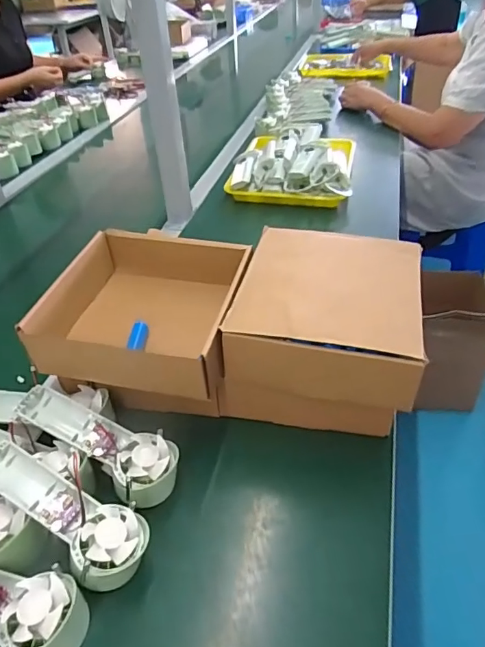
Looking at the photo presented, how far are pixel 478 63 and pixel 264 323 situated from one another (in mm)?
1073

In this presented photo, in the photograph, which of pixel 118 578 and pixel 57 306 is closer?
pixel 118 578

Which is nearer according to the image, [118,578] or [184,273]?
[118,578]

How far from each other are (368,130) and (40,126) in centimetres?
92.0

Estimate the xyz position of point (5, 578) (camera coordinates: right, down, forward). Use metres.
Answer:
(-0.202, 0.217, 0.410)

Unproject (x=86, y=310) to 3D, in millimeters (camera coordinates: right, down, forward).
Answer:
(-191, -16, 589)

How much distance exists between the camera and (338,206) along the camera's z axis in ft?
3.126

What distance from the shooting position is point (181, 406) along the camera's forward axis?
22.47 inches

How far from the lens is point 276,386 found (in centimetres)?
48.6

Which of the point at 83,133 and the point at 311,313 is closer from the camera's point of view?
the point at 311,313

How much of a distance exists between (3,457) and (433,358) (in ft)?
4.025

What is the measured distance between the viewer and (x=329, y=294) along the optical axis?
1.609 ft

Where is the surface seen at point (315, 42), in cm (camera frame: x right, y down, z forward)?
(33.6, -129.5, 221.0)

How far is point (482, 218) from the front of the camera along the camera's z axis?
1.497m

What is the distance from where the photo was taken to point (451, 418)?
1.422 meters

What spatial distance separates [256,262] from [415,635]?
0.942 m

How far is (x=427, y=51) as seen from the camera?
1636 mm

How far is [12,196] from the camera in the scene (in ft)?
3.448

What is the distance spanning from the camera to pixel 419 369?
424 millimetres

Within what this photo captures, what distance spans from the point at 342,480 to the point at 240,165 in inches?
27.93

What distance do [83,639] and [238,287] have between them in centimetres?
34.5

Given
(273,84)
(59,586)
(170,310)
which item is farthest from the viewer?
(273,84)

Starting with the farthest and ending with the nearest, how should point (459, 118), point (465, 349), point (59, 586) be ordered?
point (465, 349) > point (459, 118) > point (59, 586)
